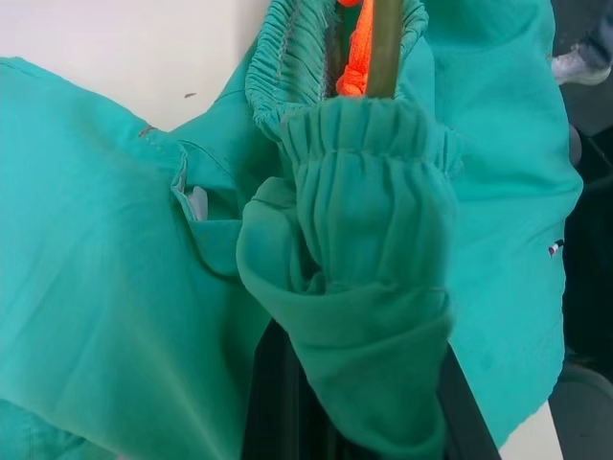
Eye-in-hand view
From the lens, the spot at pixel column 306, row 138 is about 6.4cm away.
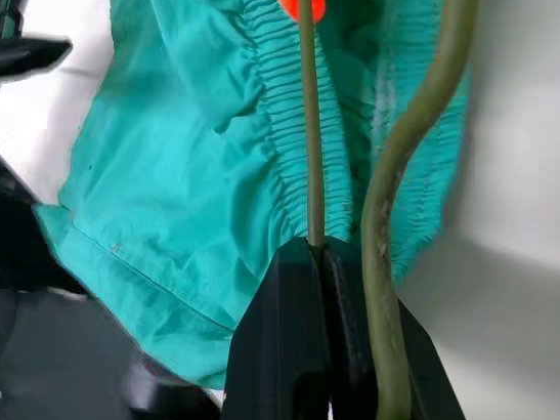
From the lens, the spot at pixel column 271, row 127 is about 12.2cm away.
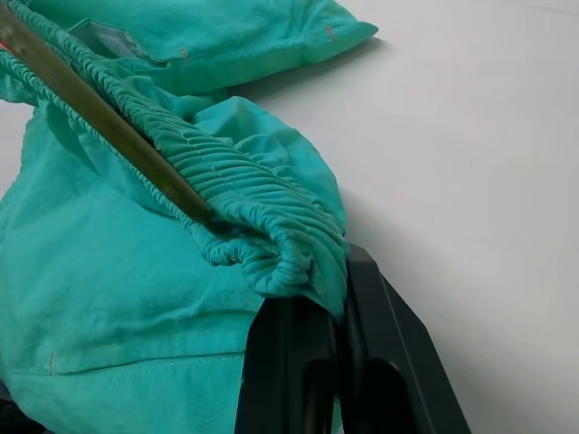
From the lens, the spot at pixel column 111, row 270 is about 13.2cm away.
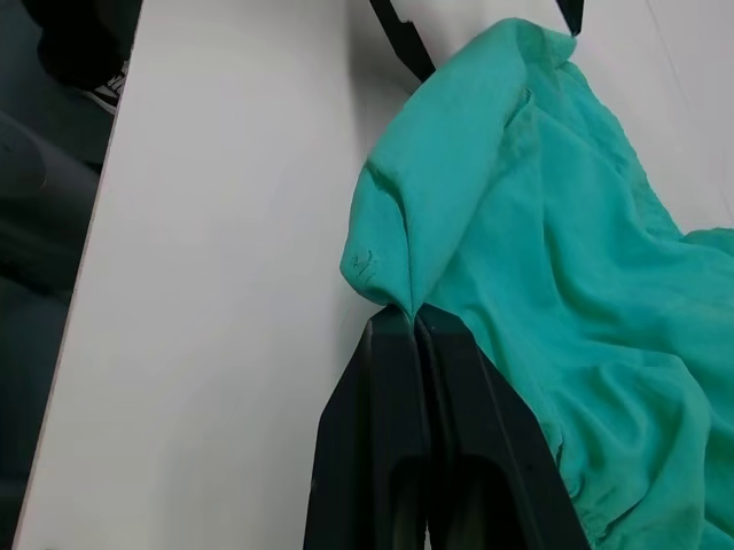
From the lens, the spot at pixel column 109, row 324 is about 17.2cm away.
